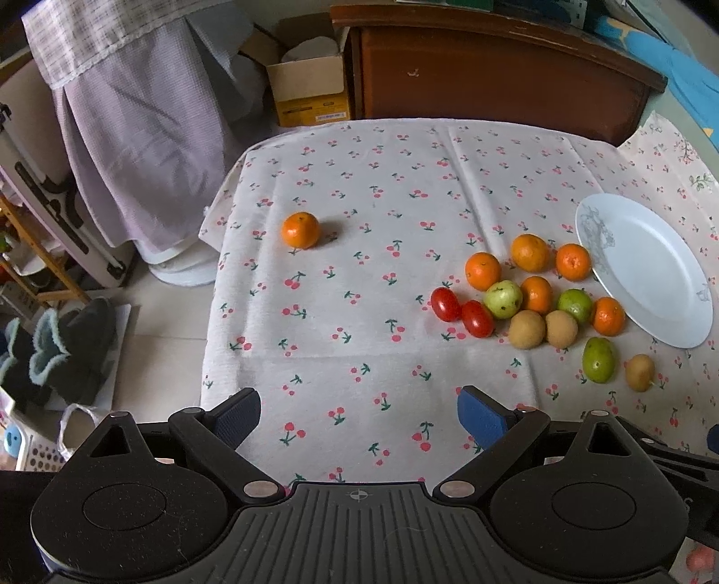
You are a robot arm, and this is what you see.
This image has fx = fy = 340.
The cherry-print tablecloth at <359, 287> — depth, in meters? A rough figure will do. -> Approximately 0.26 m.
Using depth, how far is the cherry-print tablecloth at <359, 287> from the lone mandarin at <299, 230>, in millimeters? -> 70 mm
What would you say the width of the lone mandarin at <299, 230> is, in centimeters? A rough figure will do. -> I'd put it at 4 cm.
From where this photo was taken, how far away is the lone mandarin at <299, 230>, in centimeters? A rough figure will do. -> About 27 cm.
